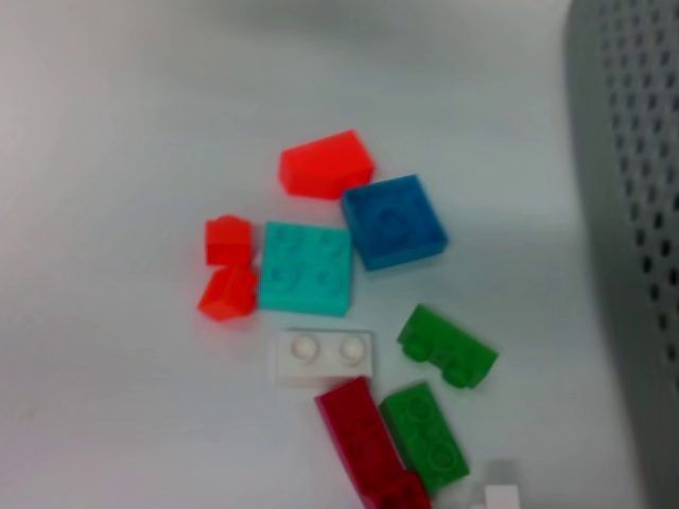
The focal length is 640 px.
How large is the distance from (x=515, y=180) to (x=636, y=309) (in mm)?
79

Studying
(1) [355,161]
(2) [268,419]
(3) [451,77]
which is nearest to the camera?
(2) [268,419]

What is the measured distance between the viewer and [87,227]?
0.758ft

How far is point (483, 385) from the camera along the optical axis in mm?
226

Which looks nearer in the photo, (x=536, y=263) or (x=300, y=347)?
(x=300, y=347)

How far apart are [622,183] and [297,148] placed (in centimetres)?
11.8

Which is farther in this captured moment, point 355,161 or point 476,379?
point 355,161

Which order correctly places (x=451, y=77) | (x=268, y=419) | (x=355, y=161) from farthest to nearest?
(x=451, y=77), (x=355, y=161), (x=268, y=419)

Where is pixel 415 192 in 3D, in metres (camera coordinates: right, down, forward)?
(0.027, -0.025, 0.248)

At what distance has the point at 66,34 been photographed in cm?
27.2

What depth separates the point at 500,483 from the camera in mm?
211

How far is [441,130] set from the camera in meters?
0.279

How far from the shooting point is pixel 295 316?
0.226 meters

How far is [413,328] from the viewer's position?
21.8cm

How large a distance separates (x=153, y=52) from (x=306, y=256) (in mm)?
119

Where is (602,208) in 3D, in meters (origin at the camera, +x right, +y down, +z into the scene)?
(0.096, -0.018, 0.243)

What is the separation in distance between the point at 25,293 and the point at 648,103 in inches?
8.65

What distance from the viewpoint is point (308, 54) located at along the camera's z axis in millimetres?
288

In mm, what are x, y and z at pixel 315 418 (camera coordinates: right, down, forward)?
(-10, 53, 211)

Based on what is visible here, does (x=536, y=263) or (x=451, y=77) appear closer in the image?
(x=536, y=263)

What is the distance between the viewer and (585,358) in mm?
236

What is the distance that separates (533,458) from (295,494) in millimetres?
80

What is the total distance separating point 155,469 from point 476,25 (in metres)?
0.244
